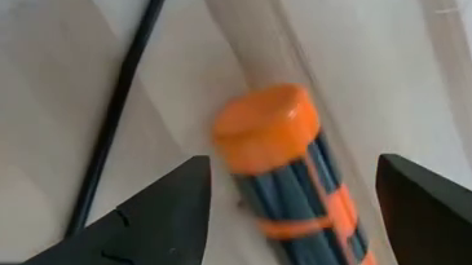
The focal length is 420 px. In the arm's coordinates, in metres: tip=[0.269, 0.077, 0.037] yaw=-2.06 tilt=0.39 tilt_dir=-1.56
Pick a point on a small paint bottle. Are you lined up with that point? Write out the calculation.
Small paint bottle: at (299, 204)
Going straight down, the gripper lands at: (274, 154)
Offset right in the picture ≈ 0.009 m
Offset up in the picture ≈ -0.017 m
Picture right, in the arm's axes = (cos(yaw), sin(yaw)) = (cos(-2.06), sin(-2.06)) = (-0.470, -0.883)
Picture up, in the arm's axes = (-sin(yaw), cos(yaw)) = (0.883, -0.470)
Move = offset right * picture right + offset up * picture up = 0.009 * (-0.470, -0.883) + (-0.017) * (0.883, -0.470) = (-0.019, 0.000) m
New position = tip + move = (0.269, 0.077) + (-0.019, 0.000) = (0.250, 0.077) m
Length of the move = sqrt((-0.019)^2 + 0.000^2) = 0.019 m
Lined up (within 0.02 m)? 0.019 < 0.02, so yes
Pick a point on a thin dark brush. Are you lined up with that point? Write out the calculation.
Thin dark brush: at (118, 101)
Going straight down, the gripper lands at: (274, 154)
Offset right in the picture ≈ -0.043 m
Offset up in the picture ≈ 0.015 m
Picture right, in the arm's axes = (cos(yaw), sin(yaw)) = (cos(-2.06), sin(-2.06)) = (-0.470, -0.883)
Picture up, in the arm's axes = (-sin(yaw), cos(yaw)) = (0.883, -0.470)
Move = offset right * picture right + offset up * picture up = -0.043 * (-0.470, -0.883) + 0.015 * (0.883, -0.470) = (0.033, 0.031) m
New position = tip + move = (0.269, 0.077) + (0.033, 0.031) = (0.302, 0.108) m
Length of the move = sqrt(0.033^2 + 0.031^2) = 0.045 m
Lined up (within 0.02 m)? 0.045 >= 0.02, so no
